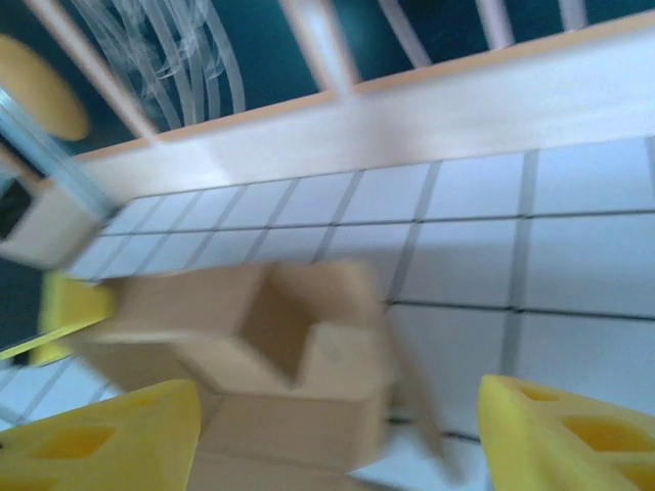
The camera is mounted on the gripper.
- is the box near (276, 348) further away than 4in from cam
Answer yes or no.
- Yes.
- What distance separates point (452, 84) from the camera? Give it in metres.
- Depth: 0.394m.
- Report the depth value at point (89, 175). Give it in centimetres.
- Depth: 78.8cm.
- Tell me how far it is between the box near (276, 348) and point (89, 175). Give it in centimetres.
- Straight line: 75.4cm.
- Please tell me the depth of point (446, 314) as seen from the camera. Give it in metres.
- 0.325m from the camera.
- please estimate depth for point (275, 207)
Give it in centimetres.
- I'd say 54.7cm.
